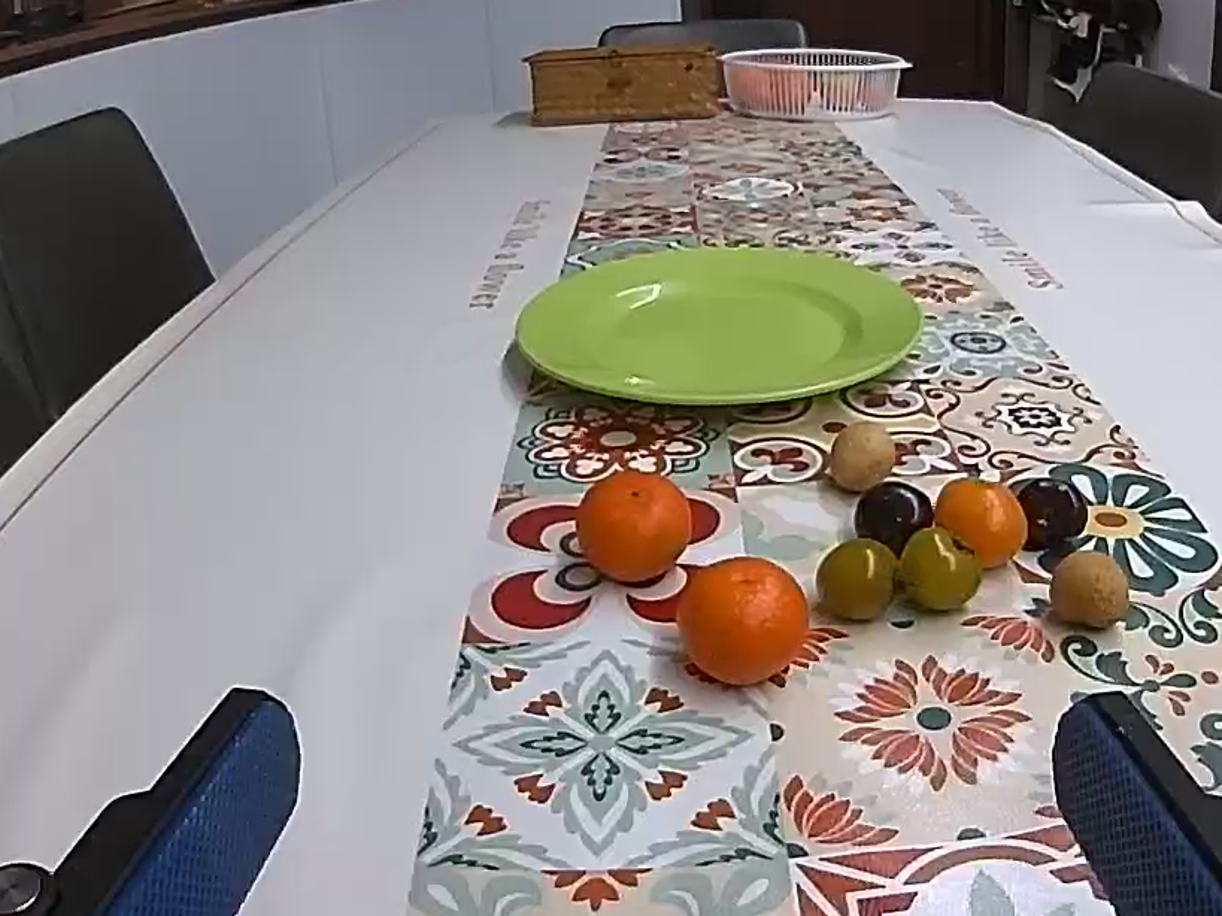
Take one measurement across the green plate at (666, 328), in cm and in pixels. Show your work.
True size: about 21.6 cm
Edge pixels: (518, 326), (919, 326)
Size in pixels = 919 - 518 = 401 px
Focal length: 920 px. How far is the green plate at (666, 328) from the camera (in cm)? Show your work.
Distance from the camera = focal length * true size / size in pixels = 920 * 21.6 / 401 = 49.6 cm
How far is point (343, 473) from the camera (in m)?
0.41
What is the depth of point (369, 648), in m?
0.30
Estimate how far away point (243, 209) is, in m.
1.63
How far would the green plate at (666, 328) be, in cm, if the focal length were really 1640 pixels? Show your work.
Distance from the camera = focal length * true size / size in pixels = 1640 * 21.6 / 401 = 88.3 cm
